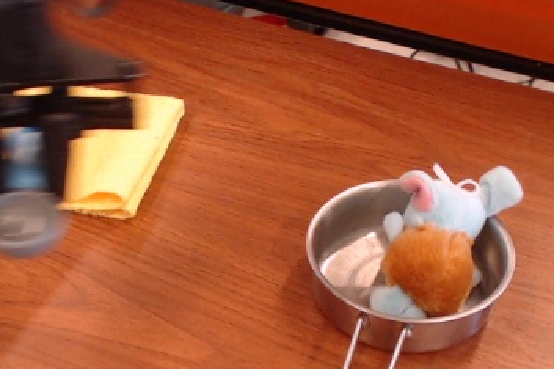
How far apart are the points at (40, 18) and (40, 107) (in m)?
0.045
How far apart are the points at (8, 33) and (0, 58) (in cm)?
1.2
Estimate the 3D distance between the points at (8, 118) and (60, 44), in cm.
3.7
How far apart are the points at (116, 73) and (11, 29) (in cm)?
4.4
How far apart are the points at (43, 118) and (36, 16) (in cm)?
5.1
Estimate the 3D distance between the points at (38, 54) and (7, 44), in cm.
1.2
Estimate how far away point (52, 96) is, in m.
0.395
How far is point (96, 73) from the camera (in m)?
0.378
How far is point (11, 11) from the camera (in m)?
0.351
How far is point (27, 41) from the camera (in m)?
0.360
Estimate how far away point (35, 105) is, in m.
0.390
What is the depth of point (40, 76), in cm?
37.1
